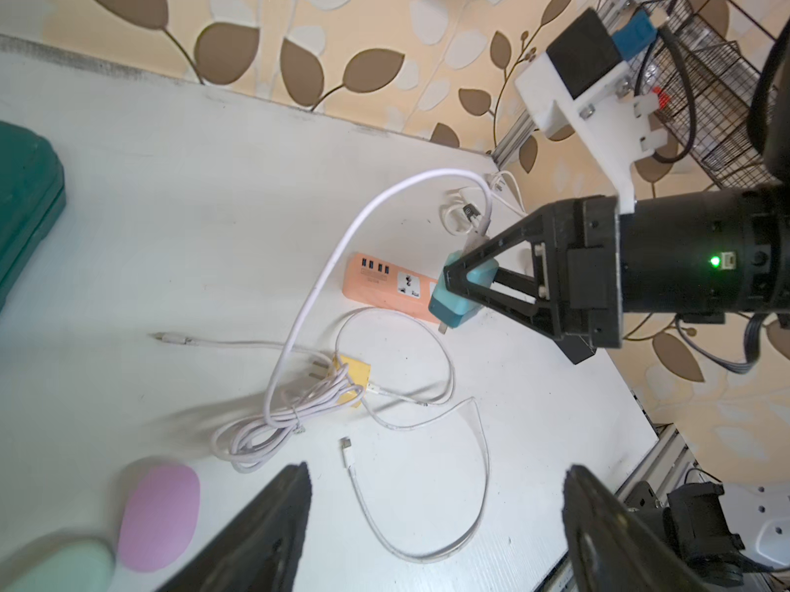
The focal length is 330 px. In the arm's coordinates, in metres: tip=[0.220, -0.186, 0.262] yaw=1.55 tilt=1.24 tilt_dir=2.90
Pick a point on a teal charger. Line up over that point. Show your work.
Teal charger: pixel (451, 308)
Where the gripper would land: (265, 553)
Offset right in the picture ≈ 0.050 m
Offset up in the picture ≈ 0.121 m
Picture right, in the arm's axes = (cos(yaw), sin(yaw)) = (cos(1.55), sin(1.55)) = (0.021, 1.000)
Picture up, in the arm's axes = (-sin(yaw), cos(yaw)) = (-1.000, 0.021)
Move = offset right * picture right + offset up * picture up = 0.050 * (0.021, 1.000) + 0.121 * (-1.000, 0.021) = (-0.120, 0.053) m
Target = tip + move = (0.220, -0.186) + (-0.120, 0.053) = (0.100, -0.133) m
Distance to move = sqrt((-0.120)^2 + 0.053^2) = 0.131 m
Lined up before the move (within 0.02 m)? 0.131 >= 0.02, so no
